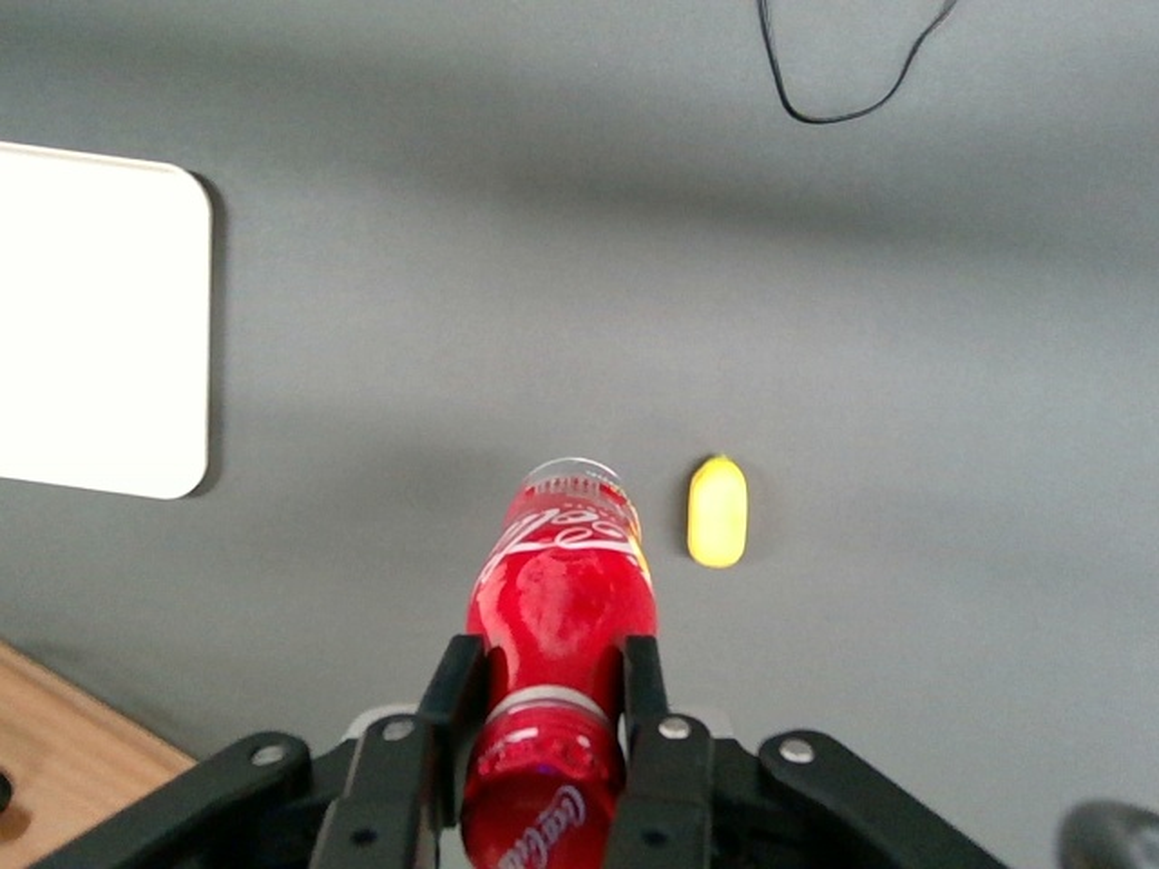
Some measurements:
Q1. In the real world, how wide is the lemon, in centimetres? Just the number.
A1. 5

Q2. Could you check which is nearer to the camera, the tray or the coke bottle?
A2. coke bottle

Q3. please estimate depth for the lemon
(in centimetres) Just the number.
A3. 53

